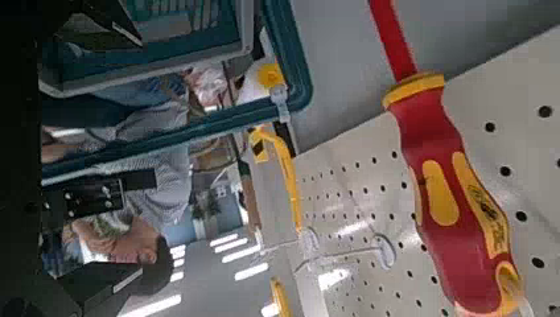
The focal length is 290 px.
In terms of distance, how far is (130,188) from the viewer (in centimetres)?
34.6

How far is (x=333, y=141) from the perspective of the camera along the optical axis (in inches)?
13.62

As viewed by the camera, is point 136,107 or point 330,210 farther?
point 136,107

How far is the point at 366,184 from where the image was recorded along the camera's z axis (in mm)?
307

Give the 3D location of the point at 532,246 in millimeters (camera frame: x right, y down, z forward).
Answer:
(152, 51, 172)

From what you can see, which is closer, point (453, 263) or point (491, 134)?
point (453, 263)

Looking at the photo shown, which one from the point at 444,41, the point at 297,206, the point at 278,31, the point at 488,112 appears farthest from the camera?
the point at 297,206

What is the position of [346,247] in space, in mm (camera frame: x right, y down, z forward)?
(85, 113, 375)

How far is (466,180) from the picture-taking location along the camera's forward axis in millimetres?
110

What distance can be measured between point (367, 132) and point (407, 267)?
0.137 meters

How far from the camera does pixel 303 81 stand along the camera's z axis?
142mm

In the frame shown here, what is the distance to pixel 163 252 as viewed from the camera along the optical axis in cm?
111.4

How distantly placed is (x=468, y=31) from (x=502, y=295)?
0.184 m

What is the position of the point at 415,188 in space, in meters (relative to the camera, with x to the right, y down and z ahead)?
(0.058, 0.012, 0.124)

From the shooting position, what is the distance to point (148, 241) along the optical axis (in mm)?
1082

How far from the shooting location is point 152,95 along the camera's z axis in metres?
1.115

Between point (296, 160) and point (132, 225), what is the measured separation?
0.915m

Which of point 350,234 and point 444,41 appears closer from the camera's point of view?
point 444,41

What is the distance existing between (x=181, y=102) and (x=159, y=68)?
0.865 meters

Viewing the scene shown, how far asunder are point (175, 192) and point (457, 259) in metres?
1.107

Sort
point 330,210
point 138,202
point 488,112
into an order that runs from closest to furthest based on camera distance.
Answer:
point 488,112
point 330,210
point 138,202

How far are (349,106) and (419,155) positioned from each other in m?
0.246

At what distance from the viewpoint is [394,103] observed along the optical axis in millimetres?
123
